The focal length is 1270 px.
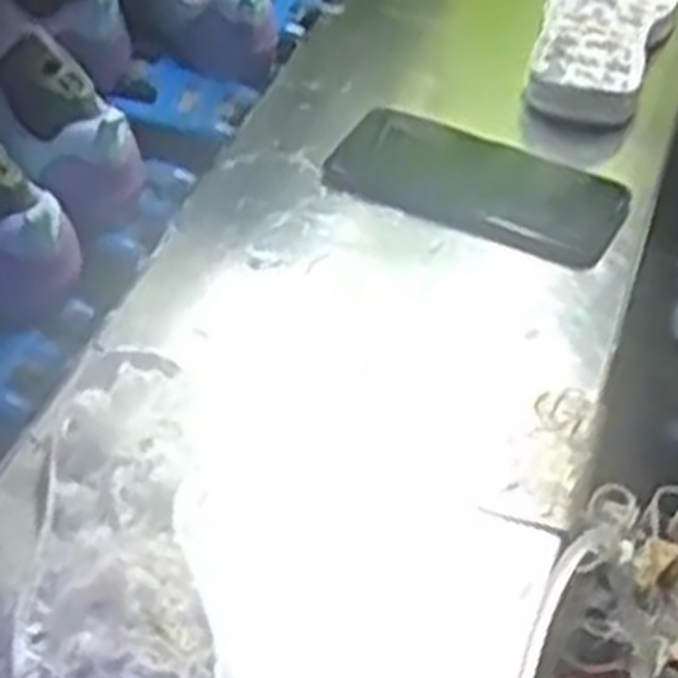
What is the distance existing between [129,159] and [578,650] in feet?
1.182

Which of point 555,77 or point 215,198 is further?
point 555,77

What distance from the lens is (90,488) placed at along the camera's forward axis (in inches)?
20.20

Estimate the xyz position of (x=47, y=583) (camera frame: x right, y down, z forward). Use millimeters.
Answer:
(-114, 96, 488)

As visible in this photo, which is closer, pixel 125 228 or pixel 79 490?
pixel 79 490

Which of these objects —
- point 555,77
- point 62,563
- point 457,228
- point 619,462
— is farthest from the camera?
point 619,462

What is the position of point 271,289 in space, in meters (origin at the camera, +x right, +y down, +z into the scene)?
(-0.036, -0.025, 0.666)

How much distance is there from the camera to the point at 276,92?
78.3 centimetres

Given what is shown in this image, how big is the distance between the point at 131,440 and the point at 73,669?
110 millimetres

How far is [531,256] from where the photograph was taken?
2.260 ft

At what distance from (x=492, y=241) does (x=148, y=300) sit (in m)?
0.187

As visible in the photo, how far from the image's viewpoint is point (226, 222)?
0.696 metres

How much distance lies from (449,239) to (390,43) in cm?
25.0

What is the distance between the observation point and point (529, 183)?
0.707 metres

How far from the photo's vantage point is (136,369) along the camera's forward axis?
21.96 inches

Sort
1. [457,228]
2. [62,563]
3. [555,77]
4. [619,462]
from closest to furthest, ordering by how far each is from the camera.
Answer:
[62,563]
[457,228]
[555,77]
[619,462]

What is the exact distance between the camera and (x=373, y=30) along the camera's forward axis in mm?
891

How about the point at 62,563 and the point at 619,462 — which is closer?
the point at 62,563

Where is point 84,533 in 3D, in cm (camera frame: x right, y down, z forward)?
(-10.1, 7.7, 49.8)

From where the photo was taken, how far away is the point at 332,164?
0.733 meters

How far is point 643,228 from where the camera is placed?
2.348 ft

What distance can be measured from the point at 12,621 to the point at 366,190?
0.335m

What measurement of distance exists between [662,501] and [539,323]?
111 millimetres
